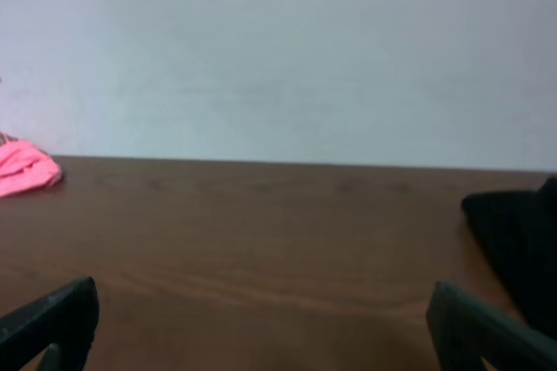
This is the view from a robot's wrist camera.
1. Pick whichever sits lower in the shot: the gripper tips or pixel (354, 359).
pixel (354, 359)
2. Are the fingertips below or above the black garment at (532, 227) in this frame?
below
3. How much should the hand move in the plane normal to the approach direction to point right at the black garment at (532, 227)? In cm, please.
right 26.4; down 10.3
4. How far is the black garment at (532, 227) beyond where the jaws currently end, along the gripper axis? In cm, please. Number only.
20.9
